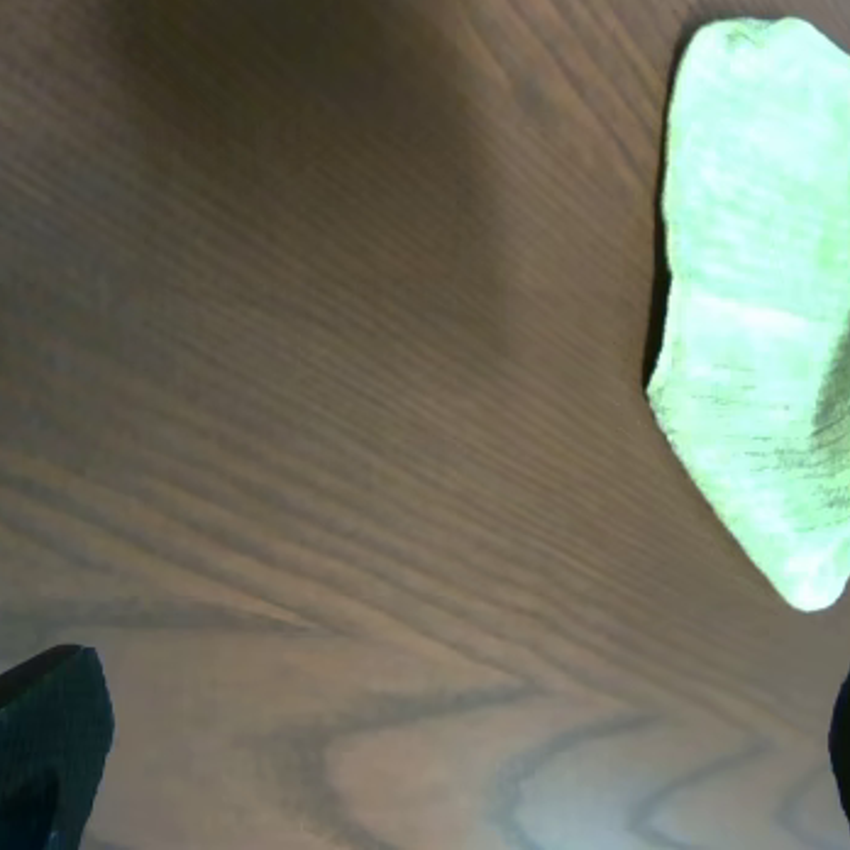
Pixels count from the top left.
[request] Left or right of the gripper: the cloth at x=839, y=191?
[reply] right
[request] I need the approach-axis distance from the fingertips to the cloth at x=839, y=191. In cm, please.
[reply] 32.3 cm
